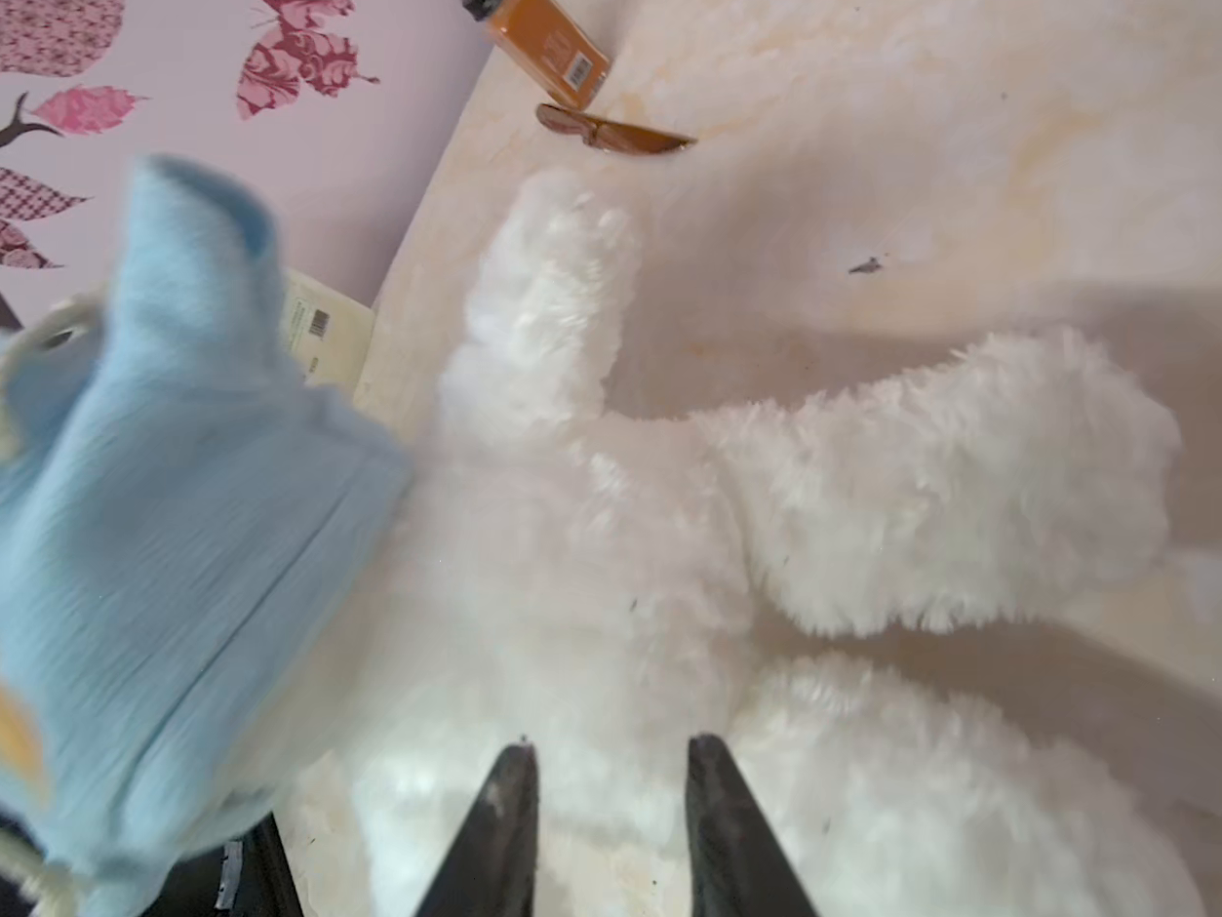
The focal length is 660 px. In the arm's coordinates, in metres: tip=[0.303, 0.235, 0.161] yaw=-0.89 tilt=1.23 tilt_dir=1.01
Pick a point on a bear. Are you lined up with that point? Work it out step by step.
Bear: at (913, 493)
Going straight down, the gripper lands at: (839, 814)
Gap right in the image ~ 0.034 m
Gap up in the image ~ 0.058 m
Image right, in the arm's axes = (cos(yaw), sin(yaw)) = (cos(-0.89), sin(-0.89)) = (0.629, -0.777)
Image up, in the arm's axes = (-sin(yaw), cos(yaw)) = (0.777, 0.629)
Move = gap right * image right + gap up * image up = 0.034 * (0.629, -0.777) + 0.058 * (0.777, 0.629) = (0.066, 0.010) m
New position = tip + move = (0.303, 0.235) + (0.066, 0.010) = (0.369, 0.245) m
Distance to move = sqrt(0.066**2 + 0.010**2) = 0.067 m
Lined up (within 0.02 m)? 0.067 >= 0.02, so no
